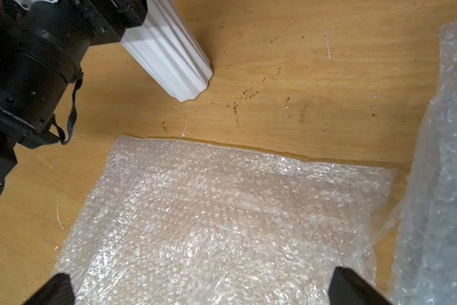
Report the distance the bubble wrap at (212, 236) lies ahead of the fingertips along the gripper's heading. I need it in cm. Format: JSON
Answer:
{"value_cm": 17.1}
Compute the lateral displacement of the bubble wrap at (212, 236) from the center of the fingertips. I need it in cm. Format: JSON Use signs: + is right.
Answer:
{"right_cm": 1.8}
